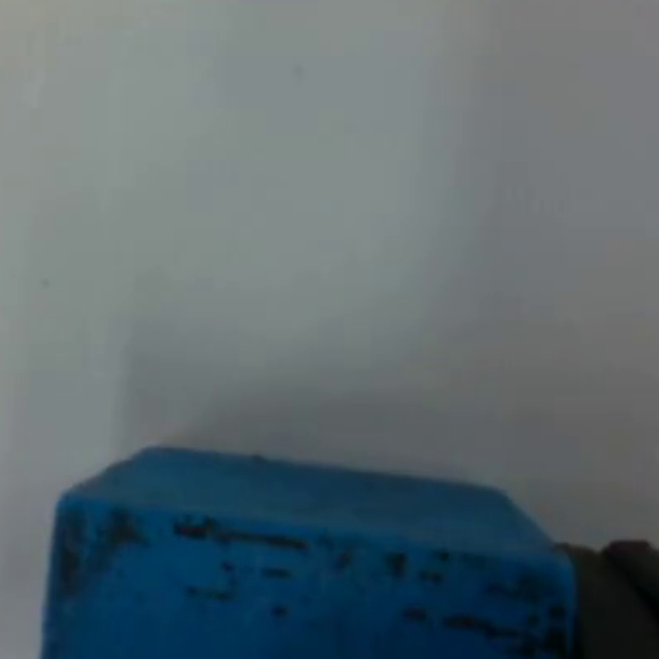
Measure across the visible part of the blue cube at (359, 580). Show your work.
Real size ≈ 5.0 cm
Edges: (48, 580), (574, 580)
Apparent size = 574 - 48 = 526 px
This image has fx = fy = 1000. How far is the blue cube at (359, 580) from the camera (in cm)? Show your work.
Distance from the camera = focal length * real size / apparent size = 1000 * 5.0 / 526 = 9.5 cm
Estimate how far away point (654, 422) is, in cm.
13.9
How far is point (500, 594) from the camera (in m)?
0.09
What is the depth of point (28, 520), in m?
0.15
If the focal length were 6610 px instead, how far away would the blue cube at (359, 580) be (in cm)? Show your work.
Distance from the camera = focal length * real size / apparent size = 6610 * 5.0 / 526 = 62.8 cm
